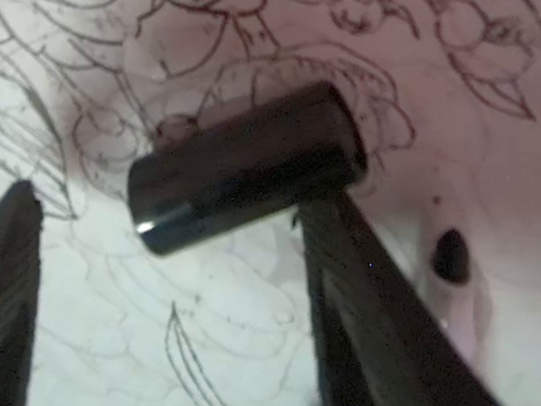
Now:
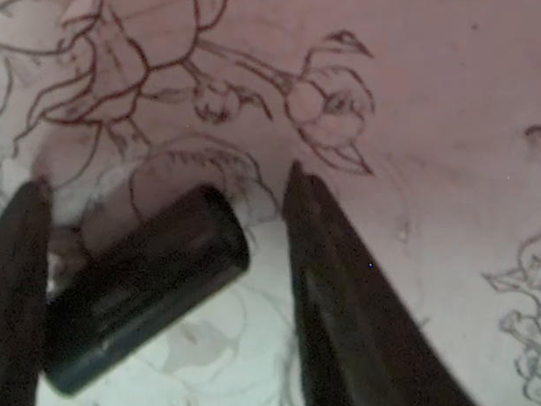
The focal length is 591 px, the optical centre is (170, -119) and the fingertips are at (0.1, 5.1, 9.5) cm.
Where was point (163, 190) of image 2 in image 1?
[287, 90]
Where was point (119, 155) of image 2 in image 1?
[243, 51]
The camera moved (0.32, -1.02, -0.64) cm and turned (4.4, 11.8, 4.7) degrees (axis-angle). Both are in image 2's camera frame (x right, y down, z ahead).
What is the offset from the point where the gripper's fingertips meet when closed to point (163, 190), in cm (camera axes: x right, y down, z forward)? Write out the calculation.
Same point in image 1: (287, 90)
Lens distortion: small, but non-square pixels can throw off triangulation
Estimated depth: about 9.7 cm
Right of the camera: about -0.1 cm
Down from the camera: about 4.7 cm
Offset = (right, down, depth) - fingertips = (-0.1, 4.7, 9.7) - (0.1, 5.1, 9.5) = (-0.2, -0.4, 0.2) cm
Between the fingers? yes
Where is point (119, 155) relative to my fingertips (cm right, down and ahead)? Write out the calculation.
Same point in image 1: (243, 51)
Lens distortion: small, but non-square pixels can throw off triangulation
Estimated depth: about 9.5 cm
Right of the camera: about -0.8 cm
Down from the camera: about 4.1 cm
Offset = (right, down, depth) - fingertips = (-0.8, 4.1, 9.5) - (0.1, 5.1, 9.5) = (-0.9, -1.0, 0.0) cm
Between the fingers? yes
